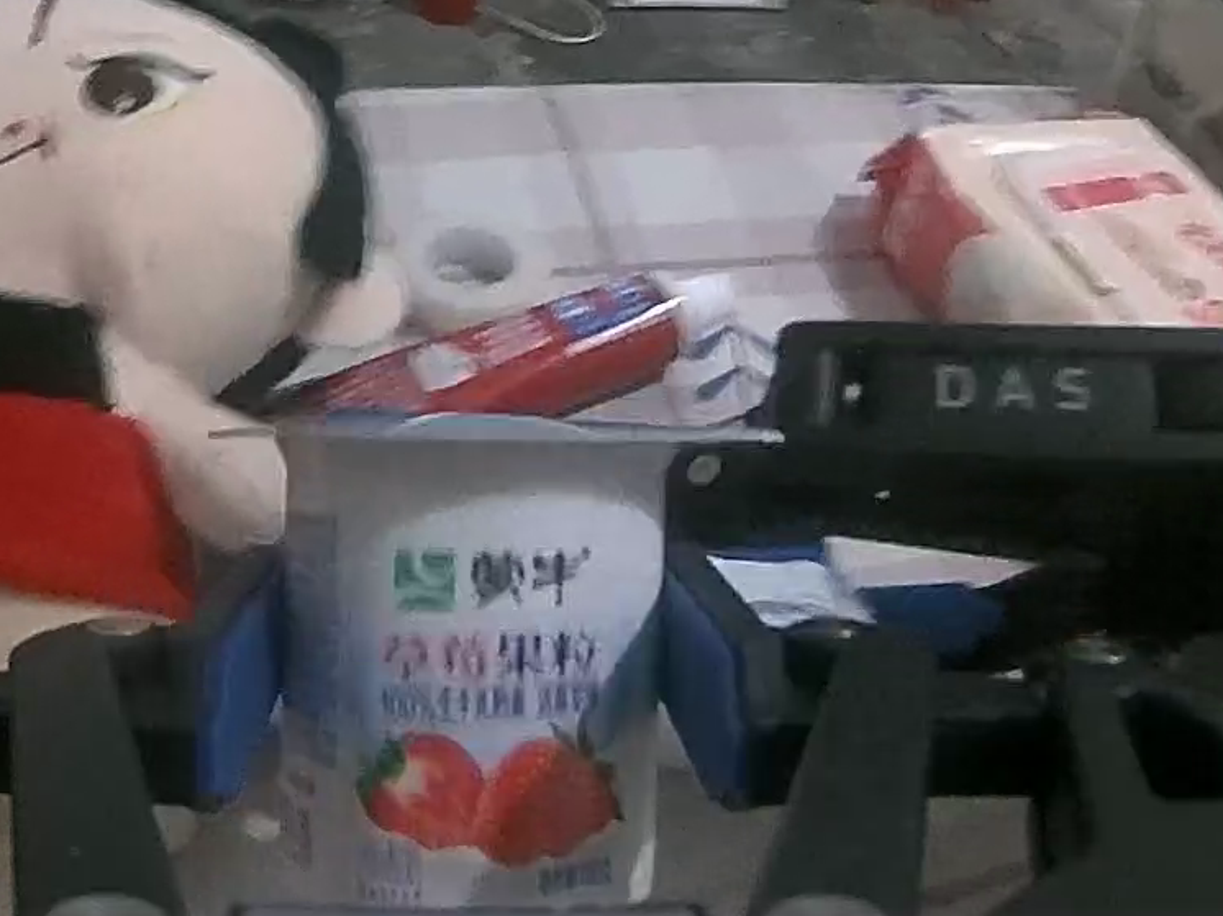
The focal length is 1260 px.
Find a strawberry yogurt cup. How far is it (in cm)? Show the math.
Pixel: (474, 643)
Opposite edges: (290, 654), (651, 670)
Size in the image = sqrt((651 - 290)^2 + (670 - 654)^2) = 361 px
Physical size ≈ 3.7 cm
Depth = focal length * physical size / size in the image = 1260 * 3.7 / 361 = 12.9 cm
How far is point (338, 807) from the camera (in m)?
0.121
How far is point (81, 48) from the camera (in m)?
0.273
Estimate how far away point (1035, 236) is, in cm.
33.5
